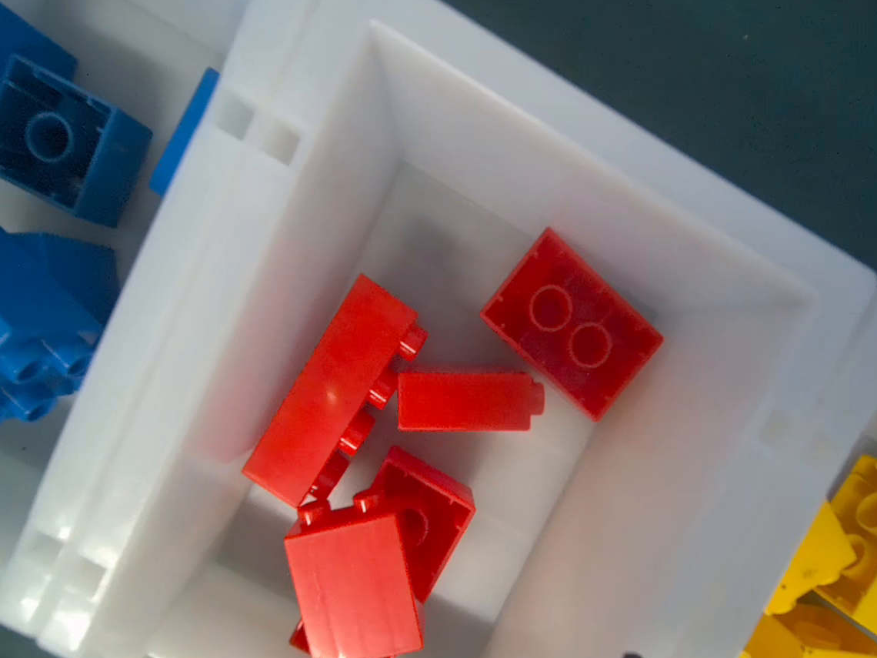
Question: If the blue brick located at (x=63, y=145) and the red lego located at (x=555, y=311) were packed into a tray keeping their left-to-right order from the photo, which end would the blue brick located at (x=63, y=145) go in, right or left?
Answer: left

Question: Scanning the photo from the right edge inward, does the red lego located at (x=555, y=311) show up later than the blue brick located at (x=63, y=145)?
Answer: no

